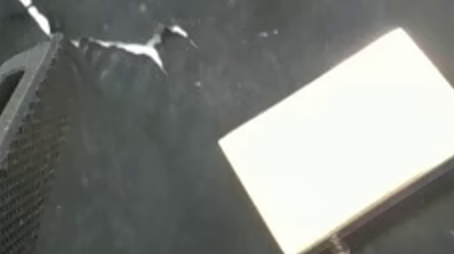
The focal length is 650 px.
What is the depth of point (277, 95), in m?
0.312
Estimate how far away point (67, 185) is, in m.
0.316
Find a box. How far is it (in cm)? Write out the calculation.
Pixel: (355, 147)
Edges: (259, 212), (453, 88)
Span in pixels = sqrt((453 - 259)^2 + (212 - 88)^2) = 230 px
True span ≈ 9.7 cm
Depth = focal length * true span / span in pixels = 650 * 9.7 / 230 = 27.4 cm
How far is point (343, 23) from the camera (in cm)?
32.1
